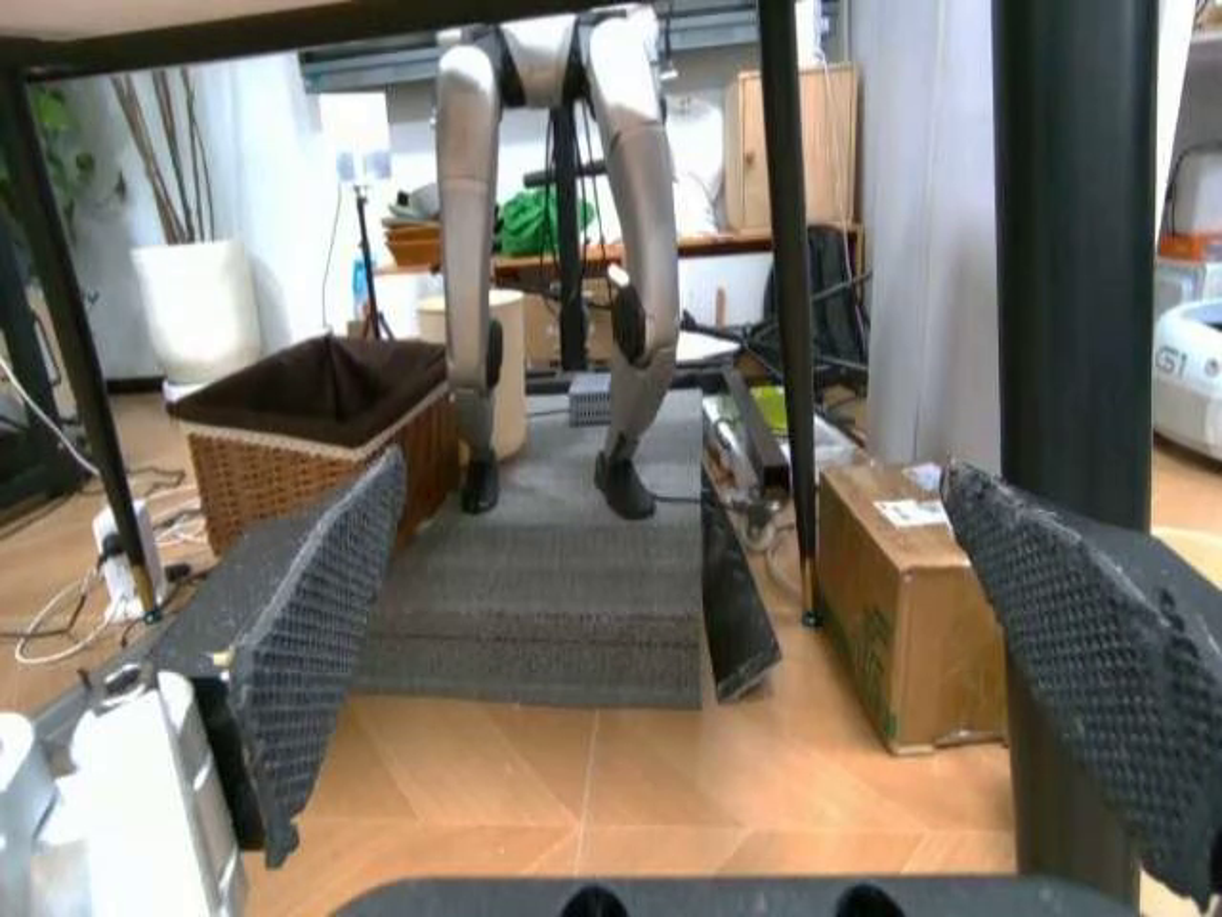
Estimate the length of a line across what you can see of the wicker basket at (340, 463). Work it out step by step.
Physical size: about 45.3 cm
Edges: (197, 478), (457, 451)
Size in the image = sqrt((457 - 197)^2 + (478 - 451)^2) = 261 px
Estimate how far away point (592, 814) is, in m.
0.756
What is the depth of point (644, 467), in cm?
132.4
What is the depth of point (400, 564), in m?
1.051
